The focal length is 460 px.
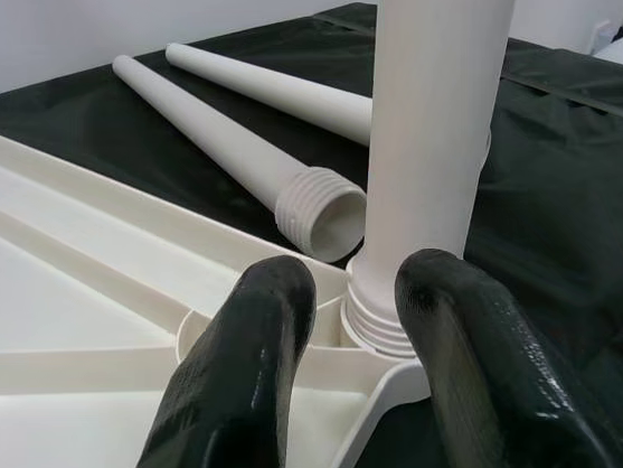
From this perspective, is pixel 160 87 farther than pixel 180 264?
Yes

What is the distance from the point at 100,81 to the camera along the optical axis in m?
0.532

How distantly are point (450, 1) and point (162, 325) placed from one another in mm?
175

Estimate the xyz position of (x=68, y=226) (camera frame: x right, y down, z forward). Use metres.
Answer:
(-0.149, -0.004, 0.280)

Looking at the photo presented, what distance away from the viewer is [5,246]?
0.268 metres

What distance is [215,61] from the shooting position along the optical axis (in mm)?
504

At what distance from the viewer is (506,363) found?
60mm

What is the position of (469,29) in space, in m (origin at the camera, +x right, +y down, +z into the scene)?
(0.044, -0.057, 0.127)

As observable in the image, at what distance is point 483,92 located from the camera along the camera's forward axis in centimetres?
13.7

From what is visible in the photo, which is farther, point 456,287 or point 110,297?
point 110,297

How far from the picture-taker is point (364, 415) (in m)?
0.152

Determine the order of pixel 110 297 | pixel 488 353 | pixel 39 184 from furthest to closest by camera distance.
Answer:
pixel 39 184
pixel 110 297
pixel 488 353

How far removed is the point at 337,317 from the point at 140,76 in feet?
1.313

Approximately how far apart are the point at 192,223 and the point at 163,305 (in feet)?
0.183

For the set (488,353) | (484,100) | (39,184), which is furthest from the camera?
(39,184)

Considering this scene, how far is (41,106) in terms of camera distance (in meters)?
0.488

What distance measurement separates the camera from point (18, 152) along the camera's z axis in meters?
0.339

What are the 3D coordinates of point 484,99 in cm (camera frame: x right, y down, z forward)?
(5.3, -4.1, 13.8)

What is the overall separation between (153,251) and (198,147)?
160mm

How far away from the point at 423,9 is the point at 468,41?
0.016 m

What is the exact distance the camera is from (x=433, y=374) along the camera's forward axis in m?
0.082

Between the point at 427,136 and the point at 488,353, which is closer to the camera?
the point at 488,353

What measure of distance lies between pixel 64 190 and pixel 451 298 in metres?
0.313
